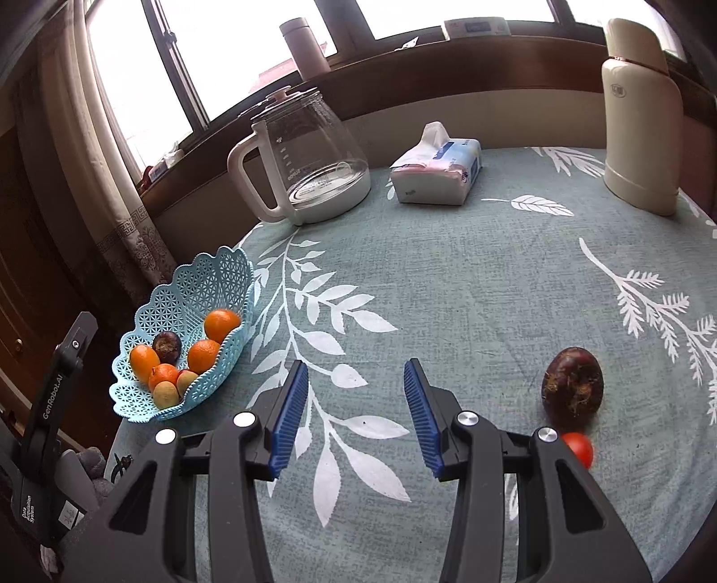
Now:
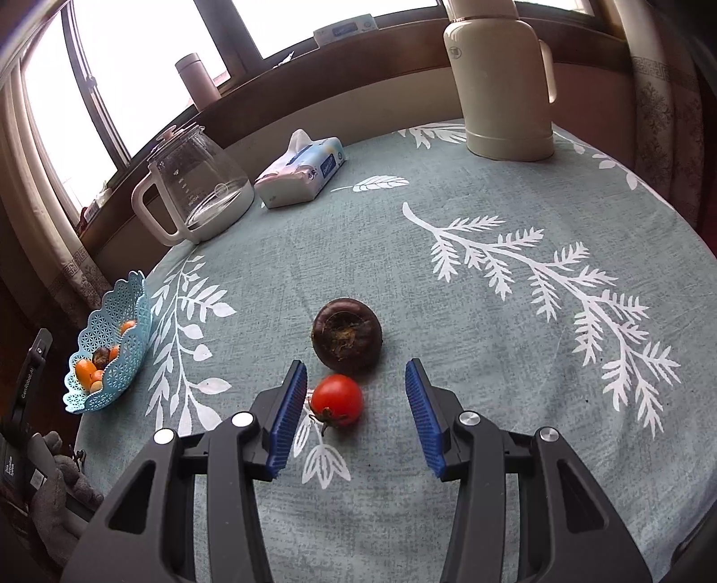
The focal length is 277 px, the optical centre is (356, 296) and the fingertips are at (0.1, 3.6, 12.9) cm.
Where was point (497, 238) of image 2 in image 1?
[662, 299]
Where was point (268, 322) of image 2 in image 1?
[454, 353]
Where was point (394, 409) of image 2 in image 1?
[607, 463]
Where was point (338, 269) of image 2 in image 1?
[532, 301]
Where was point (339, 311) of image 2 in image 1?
[582, 365]
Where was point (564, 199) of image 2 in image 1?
[697, 267]
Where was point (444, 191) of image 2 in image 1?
[612, 235]
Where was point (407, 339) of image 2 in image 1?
[614, 393]
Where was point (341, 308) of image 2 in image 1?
[582, 360]
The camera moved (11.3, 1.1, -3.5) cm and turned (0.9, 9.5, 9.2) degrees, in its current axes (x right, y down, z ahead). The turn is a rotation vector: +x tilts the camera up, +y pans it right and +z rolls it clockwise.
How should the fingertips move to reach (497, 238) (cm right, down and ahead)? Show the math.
Match in image 1: (662, 299)
Lens distortion: too large to triangulate
Depth ≈ 18.8 cm
Right of the camera ≈ 10.7 cm
Down from the camera ≈ -4.4 cm
From the fingertips = (right, down, depth) − fingertips = (10.7, -4.4, 18.8) − (0.1, 3.6, 12.9) = (10.6, -8.0, 5.9) cm
Would closing now pinch that exact spot? no
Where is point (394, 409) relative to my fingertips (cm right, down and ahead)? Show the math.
Match in image 1: (607, 463)
Lens distortion: too large to triangulate
Depth ≈ 13.5 cm
Right of the camera ≈ 2.0 cm
Down from the camera ≈ 5.9 cm
From the fingertips = (right, down, depth) − fingertips = (2.0, 5.9, 13.5) − (0.1, 3.6, 12.9) = (1.9, 2.3, 0.6) cm
Would closing now pinch that exact spot? no
